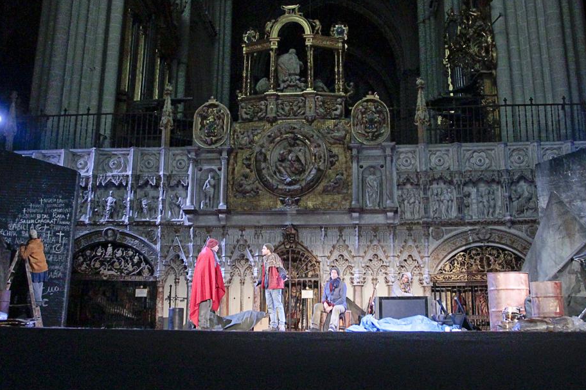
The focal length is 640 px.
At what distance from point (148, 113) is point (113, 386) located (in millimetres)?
12652

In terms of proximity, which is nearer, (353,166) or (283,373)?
(283,373)

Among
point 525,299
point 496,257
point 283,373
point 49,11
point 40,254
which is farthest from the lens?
point 49,11

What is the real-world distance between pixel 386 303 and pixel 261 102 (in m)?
7.29

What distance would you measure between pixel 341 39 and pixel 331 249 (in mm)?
5955

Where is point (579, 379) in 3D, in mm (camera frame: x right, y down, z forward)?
(2262, 1456, 5154)

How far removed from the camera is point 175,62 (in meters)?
24.4

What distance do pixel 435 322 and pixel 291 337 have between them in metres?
3.62

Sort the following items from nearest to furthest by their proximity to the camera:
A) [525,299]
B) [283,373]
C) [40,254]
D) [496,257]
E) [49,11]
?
1. [283,373]
2. [525,299]
3. [40,254]
4. [496,257]
5. [49,11]

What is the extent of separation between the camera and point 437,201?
584 inches

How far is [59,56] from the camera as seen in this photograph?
17769 mm

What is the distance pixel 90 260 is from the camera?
15405 mm

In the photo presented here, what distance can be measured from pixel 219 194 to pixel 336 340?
1023cm

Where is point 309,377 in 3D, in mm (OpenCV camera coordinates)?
(135, 1495, 5367)

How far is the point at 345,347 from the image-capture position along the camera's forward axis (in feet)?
17.6

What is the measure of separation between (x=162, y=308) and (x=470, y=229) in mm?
7276

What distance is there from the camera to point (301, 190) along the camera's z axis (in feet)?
49.4

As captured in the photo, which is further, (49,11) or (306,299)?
(49,11)

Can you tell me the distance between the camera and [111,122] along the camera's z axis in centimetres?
1781

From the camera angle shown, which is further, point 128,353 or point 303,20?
point 303,20

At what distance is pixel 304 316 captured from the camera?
48.8ft

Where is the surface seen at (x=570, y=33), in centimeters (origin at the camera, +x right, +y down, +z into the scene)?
(729, -425, 1662)

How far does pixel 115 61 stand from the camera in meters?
18.2
